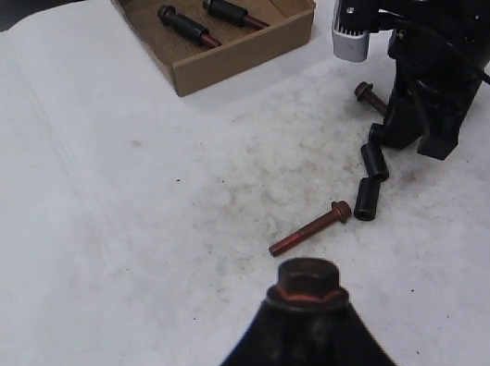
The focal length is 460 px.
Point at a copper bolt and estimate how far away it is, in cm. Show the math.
Location: (340, 213)
Edge pixels: (279, 255), (348, 206)
Size in pixels = sqrt((348 - 279)^2 + (255 - 206)^2) = 85 px
Physical size: about 7.0 cm
Distance from the camera = focal length * physical size / size in pixels = 460 * 7.0 / 85 = 37.9 cm
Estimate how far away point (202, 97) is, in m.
0.435
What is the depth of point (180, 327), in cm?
33.1
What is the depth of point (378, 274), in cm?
36.2
